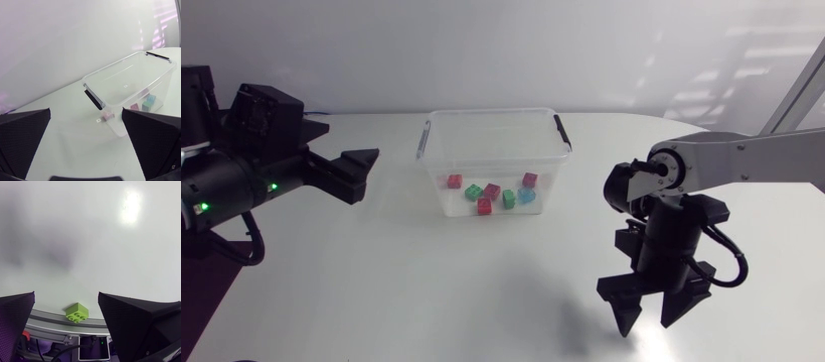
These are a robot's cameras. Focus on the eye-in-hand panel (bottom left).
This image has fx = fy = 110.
What depth does the camera see the spot at pixel (124, 236) at in cm? Just the number. -> 14.4
What's the depth of the lime-green duplo brick at pixel (77, 312) in this frame in cm? Just the number. -> 19.6
More than 30 cm between the camera and the spot at pixel (68, 274)? Write 1 for yes and 0 for no. -> 0
I'd like to know the distance between the lime-green duplo brick at pixel (77, 312) and the spot at pixel (86, 349). I need it in cm. Just the number. -> 8.3
ok so the spot at pixel (73, 285) and the spot at pixel (83, 306), which one is further away from the camera in this shot -> spot at pixel (83, 306)
Is the spot at pixel (143, 208) located more distant from the camera compared to the spot at pixel (86, 349)? Write 1 for yes and 0 for no. -> 0
What depth would a depth sensor at the camera report for the spot at pixel (114, 248) in cm? Just the number. -> 15.2
